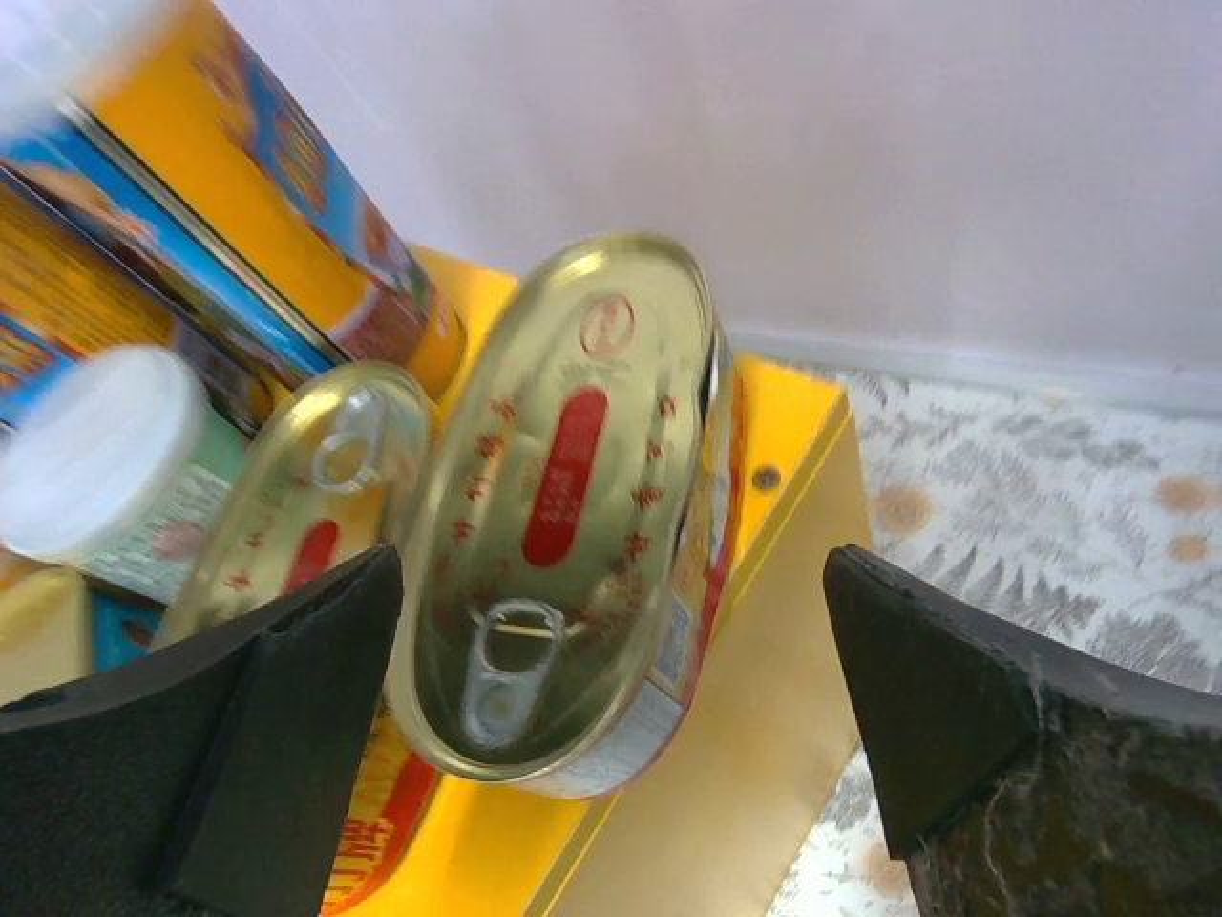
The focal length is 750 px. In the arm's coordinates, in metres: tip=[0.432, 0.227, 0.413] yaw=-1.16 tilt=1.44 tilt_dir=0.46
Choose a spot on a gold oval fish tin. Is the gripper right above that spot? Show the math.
Gold oval fish tin: at (564, 518)
Going straight down, the gripper lands at: (641, 591)
Error right in the picture ≈ -0.019 m
Error up in the picture ≈ 0.021 m
Picture right, in the arm's axes = (cos(yaw), sin(yaw)) = (cos(-1.16), sin(-1.16)) = (0.399, -0.917)
Picture up, in the arm's axes = (-sin(yaw), cos(yaw)) = (0.917, 0.399)
Move = error right × picture right + error up × picture up = -0.019 × (0.399, -0.917) + 0.021 × (0.917, 0.399) = (0.012, 0.026) m
Goal = tip + move = (0.432, 0.227) + (0.012, 0.026) = (0.444, 0.253) m
Distance to move = √(0.012² + 0.026²) = 0.029 m
Lined up (within 0.02 m)? 0.029 ≥ 0.02, so no
